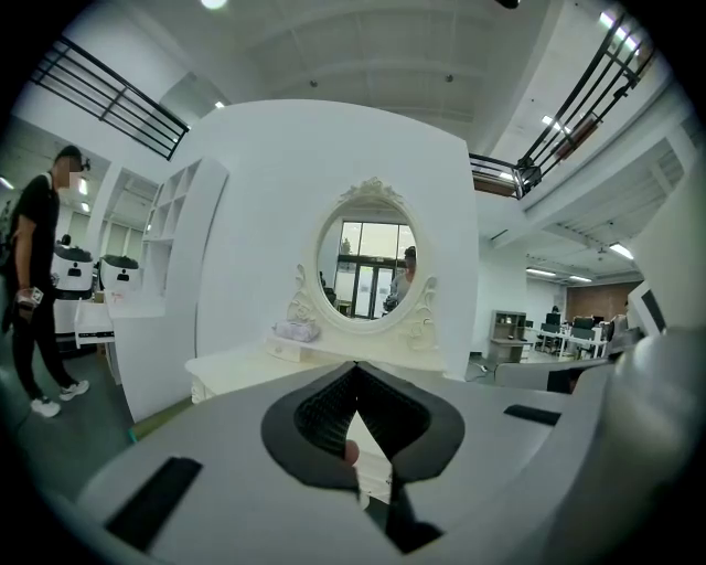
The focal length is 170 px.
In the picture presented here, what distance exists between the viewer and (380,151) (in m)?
0.76

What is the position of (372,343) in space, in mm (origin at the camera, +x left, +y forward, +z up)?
(-71, 667, -260)

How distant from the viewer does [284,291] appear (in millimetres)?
771

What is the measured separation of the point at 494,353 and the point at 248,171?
4592mm

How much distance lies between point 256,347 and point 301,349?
247mm

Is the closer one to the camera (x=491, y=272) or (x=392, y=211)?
(x=392, y=211)

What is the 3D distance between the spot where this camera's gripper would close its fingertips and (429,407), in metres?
0.06

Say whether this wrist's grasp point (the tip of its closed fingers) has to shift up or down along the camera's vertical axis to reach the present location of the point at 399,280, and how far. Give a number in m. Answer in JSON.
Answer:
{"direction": "up", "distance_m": 0.056}

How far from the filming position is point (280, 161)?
88.6cm

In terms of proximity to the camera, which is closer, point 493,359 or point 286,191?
point 286,191

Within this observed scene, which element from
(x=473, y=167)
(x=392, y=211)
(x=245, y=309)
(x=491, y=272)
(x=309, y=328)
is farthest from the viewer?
(x=491, y=272)

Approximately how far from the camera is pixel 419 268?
65.2 cm

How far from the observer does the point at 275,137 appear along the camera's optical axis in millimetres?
938

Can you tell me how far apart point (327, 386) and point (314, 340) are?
0.63 metres

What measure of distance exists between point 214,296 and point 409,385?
1266 millimetres

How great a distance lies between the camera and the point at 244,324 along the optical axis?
82.9 cm

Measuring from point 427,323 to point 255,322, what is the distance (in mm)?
851

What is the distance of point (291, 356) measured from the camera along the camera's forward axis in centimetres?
60.8

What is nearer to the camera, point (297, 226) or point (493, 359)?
point (297, 226)

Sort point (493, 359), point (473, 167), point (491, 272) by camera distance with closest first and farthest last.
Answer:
1. point (473, 167)
2. point (493, 359)
3. point (491, 272)

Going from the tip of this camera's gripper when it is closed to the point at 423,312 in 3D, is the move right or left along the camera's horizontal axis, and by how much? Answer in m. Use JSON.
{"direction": "right", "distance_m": 0.264}

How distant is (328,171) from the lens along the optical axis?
2.613 ft

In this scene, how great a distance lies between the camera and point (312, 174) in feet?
2.67

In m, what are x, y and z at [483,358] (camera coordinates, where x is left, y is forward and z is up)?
(-2.611, 2.718, -1.562)

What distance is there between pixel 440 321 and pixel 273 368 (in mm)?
675

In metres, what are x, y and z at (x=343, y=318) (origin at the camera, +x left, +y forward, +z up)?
(0.049, 0.697, -0.158)

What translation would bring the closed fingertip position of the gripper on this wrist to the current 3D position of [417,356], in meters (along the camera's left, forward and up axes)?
(-0.230, 0.474, -0.236)
